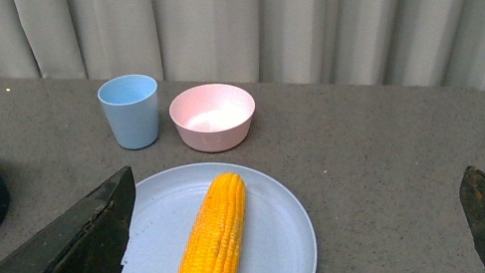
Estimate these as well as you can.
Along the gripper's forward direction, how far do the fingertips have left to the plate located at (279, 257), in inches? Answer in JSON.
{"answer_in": 7.0}
